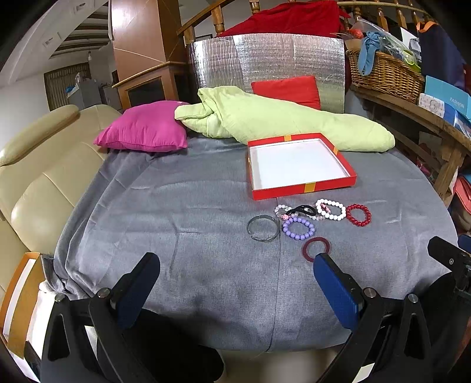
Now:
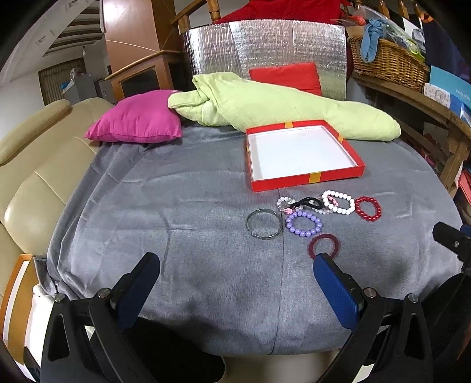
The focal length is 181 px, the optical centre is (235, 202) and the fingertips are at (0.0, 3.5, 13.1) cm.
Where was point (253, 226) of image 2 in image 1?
[253, 230]
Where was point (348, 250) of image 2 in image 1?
[339, 251]
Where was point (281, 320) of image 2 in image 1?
[278, 314]
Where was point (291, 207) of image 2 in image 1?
[288, 213]
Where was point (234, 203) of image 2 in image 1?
[236, 210]
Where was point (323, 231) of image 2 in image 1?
[316, 234]
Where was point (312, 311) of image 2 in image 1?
[305, 305]
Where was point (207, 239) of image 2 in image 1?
[212, 241]
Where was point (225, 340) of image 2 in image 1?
[227, 333]
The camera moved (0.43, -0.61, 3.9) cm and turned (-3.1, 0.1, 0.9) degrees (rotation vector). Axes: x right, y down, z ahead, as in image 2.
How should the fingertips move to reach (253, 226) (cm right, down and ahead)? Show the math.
Match in image 1: (253, 230)
Lens distortion: small
Without the rotation = (253, 230) rotated by (3.1, -0.1, -0.9) degrees = (253, 220)
Parallax in y = 220 − 226 = -6 px, too small to triangulate
Depth ≈ 30.5 cm
Right of the camera = (x − centre x) × depth ÷ focal length = (253 − 235) × 30.5 ÷ 181 = 3.0 cm
Down from the camera = (y − centre y) × depth ÷ focal length = (226 − 202) × 30.5 ÷ 181 = 4.0 cm
From the fingertips = (right, down, depth) − fingertips = (3.0, 4.0, 30.5) − (0.0, 3.5, 13.1) = (3.0, 0.5, 17.4) cm
Between the fingers? no
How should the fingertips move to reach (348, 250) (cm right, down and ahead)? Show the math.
Match in image 1: (339, 251)
Lens distortion: large, but it has little effect on this depth
Without the rotation = (339, 251) rotated by (3.1, -0.1, -0.9) degrees = (338, 239)
Parallax in y = 239 − 250 = -11 px
Pixels from centre = 239 − 202 = 37 px
Depth = (focal length × move down − pixels from centre × move ahead) ÷ parallax = (181 × (-0.61) − 37 × 3.9) ÷ (-11) = (-110.41 − 144.3) ÷ (-11) = -254.71 ÷ (-11) = 23.2 cm
Right of the camera ≈ 17.5 cm
Down from the camera ≈ 7.3 cm
From the fingertips = (right, down, depth) − fingertips = (17.5, 7.3, 23.2) − (0.0, 3.5, 13.1) = (17.5, 3.8, 10.1) cm
Between the fingers? no
